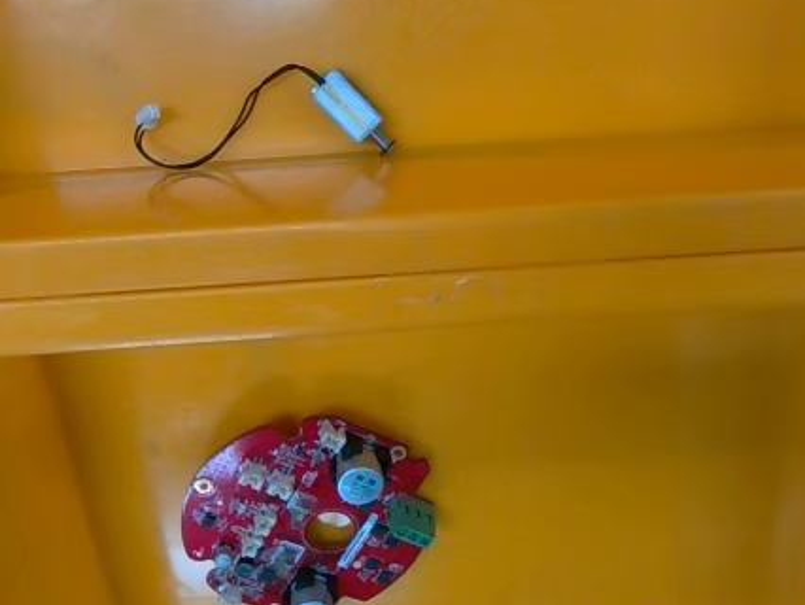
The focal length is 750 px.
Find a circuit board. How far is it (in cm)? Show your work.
Location: (348, 505)
Edges: (181, 531), (419, 497)
Apparent size = sqrt((419 - 181)**2 + (531 - 497)**2) = 240 px
True size ~ 8.7 cm
Depth = focal length * true size / apparent size = 750 * 8.7 / 240 = 27.2 cm
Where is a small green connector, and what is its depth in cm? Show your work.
Location: (407, 518)
Edges: (388, 521), (433, 521)
Apparent size = 433 - 388 = 45 px
True size ~ 1.7 cm
Depth = focal length * true size / apparent size = 750 * 1.7 / 45 = 28.3 cm
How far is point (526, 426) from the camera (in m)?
0.27
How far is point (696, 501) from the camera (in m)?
0.29
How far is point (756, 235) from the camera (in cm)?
18.2
